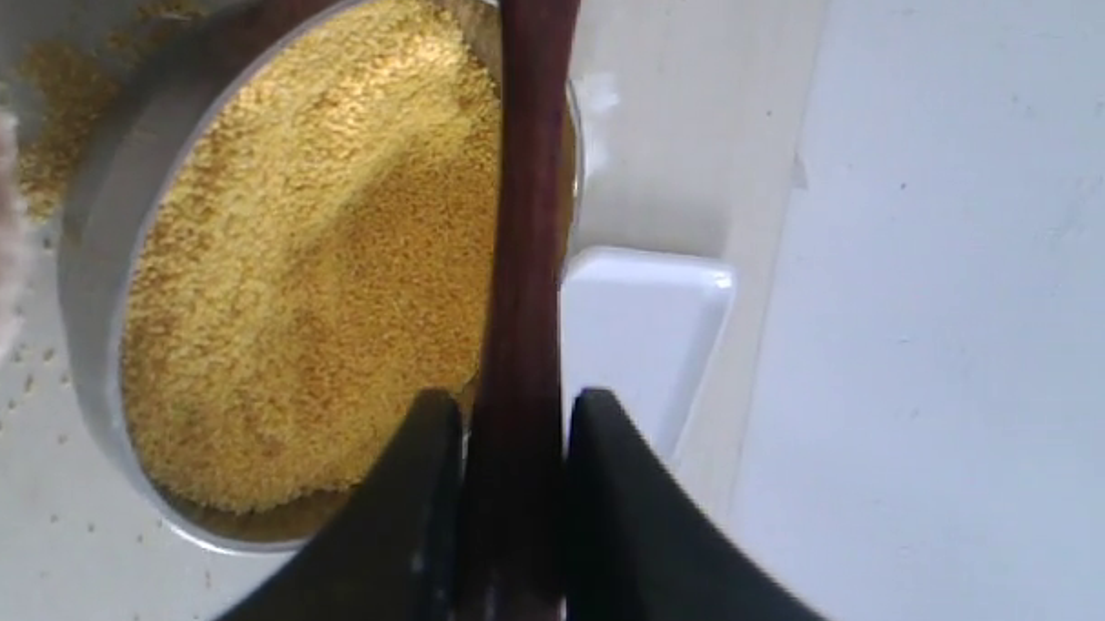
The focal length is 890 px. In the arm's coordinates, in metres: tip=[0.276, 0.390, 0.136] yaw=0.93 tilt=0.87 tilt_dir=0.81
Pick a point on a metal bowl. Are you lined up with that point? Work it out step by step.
Metal bowl: pixel (95, 237)
Going straight down, the gripper lands at: (86, 207)
Error right in the image ≈ -0.009 m
Error up in the image ≈ 0.004 m
Image right, in the arm's axes = (cos(yaw), sin(yaw)) = (cos(0.93), sin(0.93)) = (0.598, 0.802)
Image up, in the arm's axes = (-sin(yaw), cos(yaw)) = (-0.802, 0.598)
Move = error right × image right + error up × image up = -0.009 × (0.598, 0.802) + 0.004 × (-0.802, 0.598) = (-0.009, -0.005) m
Target = tip + move = (0.276, 0.390) + (-0.009, -0.005) = (0.267, 0.385) m
Distance to move = √((-0.009)² + (-0.005)²) = 0.010 m
Lined up (within 0.02 m)? 0.010 < 0.02, so yes
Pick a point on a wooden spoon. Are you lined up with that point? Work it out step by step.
Wooden spoon: pixel (527, 181)
Going straight down, the gripper lands at: (86, 207)
Error right in the image ≈ 0.000 m
Error up in the image ≈ 0.040 m
Image right, in the arm's axes = (cos(yaw), sin(yaw)) = (cos(0.93), sin(0.93)) = (0.598, 0.802)
Image up, in the arm's axes = (-sin(yaw), cos(yaw)) = (-0.802, 0.598)
Move = error right × image right + error up × image up = 0.000 × (0.598, 0.802) + 0.040 × (-0.802, 0.598) = (-0.032, 0.024) m
Target = tip + move = (0.276, 0.390) + (-0.032, 0.024) = (0.244, 0.414) m
Distance to move = √((-0.032)² + 0.024²) = 0.040 m
Lined up (within 0.02 m)? 0.040 ≥ 0.02, so no
